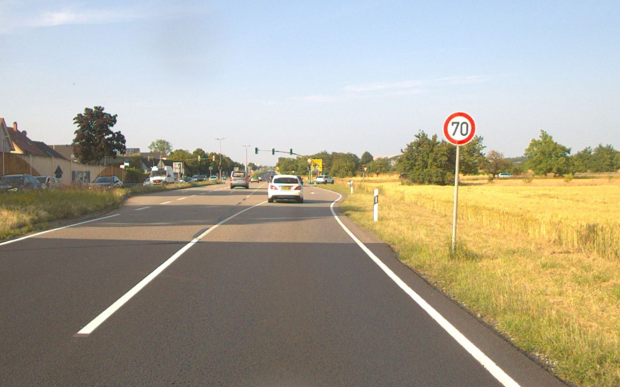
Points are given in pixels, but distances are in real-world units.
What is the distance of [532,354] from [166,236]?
11.4m

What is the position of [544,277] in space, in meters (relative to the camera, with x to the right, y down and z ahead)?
(3.52, 1.21, 10.21)

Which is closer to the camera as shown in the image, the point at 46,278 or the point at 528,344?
the point at 528,344

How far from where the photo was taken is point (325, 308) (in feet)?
25.7

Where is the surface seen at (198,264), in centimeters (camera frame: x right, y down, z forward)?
(-185, 112, 1123)

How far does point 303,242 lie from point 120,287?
22.1ft

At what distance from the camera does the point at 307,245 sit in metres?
14.5

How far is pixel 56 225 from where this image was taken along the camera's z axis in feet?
58.7

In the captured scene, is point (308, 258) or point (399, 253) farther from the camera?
point (399, 253)

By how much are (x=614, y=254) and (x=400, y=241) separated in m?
4.26

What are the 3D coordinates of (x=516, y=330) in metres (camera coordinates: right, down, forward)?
(2.08, 1.32, 6.87)

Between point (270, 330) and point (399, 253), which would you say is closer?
point (270, 330)

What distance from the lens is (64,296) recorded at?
832 cm

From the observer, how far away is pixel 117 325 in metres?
6.76

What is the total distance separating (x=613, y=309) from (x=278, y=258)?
19.6 ft

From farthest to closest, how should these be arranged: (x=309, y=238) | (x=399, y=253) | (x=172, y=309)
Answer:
1. (x=309, y=238)
2. (x=399, y=253)
3. (x=172, y=309)

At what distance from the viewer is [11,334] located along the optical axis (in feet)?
20.7

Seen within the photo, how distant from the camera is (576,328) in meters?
6.87

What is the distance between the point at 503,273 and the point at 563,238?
642 centimetres

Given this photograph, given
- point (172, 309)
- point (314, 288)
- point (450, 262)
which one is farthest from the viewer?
point (450, 262)

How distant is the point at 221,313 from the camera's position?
7.49 metres

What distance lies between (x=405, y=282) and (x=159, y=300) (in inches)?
139

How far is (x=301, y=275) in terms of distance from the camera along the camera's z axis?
33.9 feet
